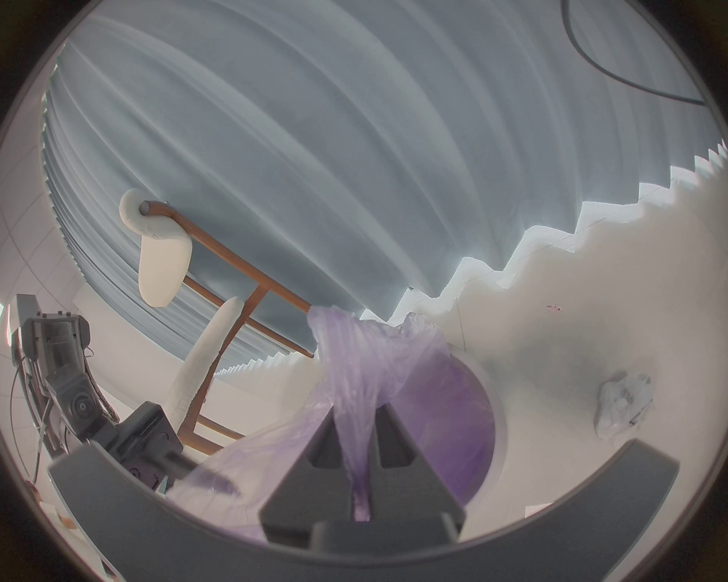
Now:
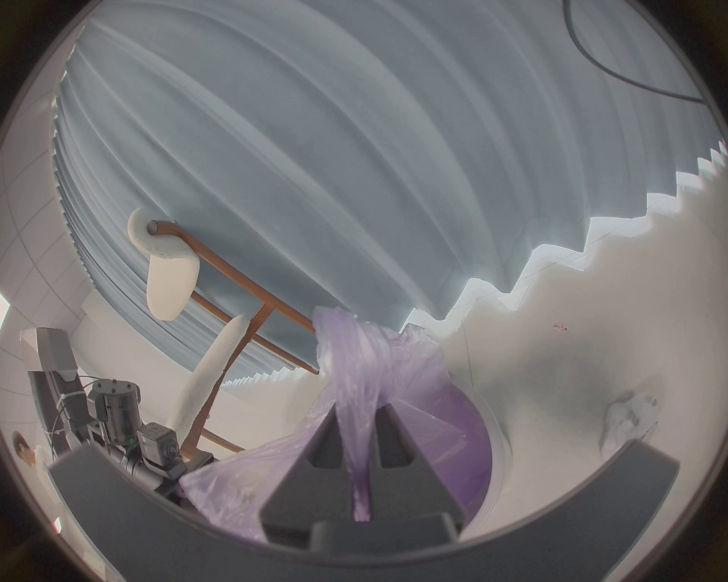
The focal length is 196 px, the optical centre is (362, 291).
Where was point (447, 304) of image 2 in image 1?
[441, 282]
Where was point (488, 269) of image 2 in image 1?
[482, 249]
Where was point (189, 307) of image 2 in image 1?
[181, 294]
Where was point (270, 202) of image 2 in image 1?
[264, 180]
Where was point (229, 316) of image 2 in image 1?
[222, 300]
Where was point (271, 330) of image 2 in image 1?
[265, 313]
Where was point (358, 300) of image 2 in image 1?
[353, 279]
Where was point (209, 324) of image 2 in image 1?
[202, 311]
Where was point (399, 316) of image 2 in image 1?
[395, 295]
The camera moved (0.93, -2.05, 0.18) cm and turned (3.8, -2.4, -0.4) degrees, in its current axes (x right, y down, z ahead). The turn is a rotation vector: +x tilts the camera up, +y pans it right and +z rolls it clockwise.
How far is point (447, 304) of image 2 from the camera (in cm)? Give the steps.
Match in image 1: (441, 282)
Lens distortion: small
Without the rotation = (441, 282) rotated by (-3.8, 2.4, 0.4) degrees = (451, 296)
Shift in y = 296 - 304 = -8 px, too small to triangulate
Depth by eye ≈ 50.8 cm
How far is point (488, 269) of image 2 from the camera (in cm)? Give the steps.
Match in image 1: (482, 249)
Lens distortion: too large to triangulate
Depth by eye ≈ 41.9 cm
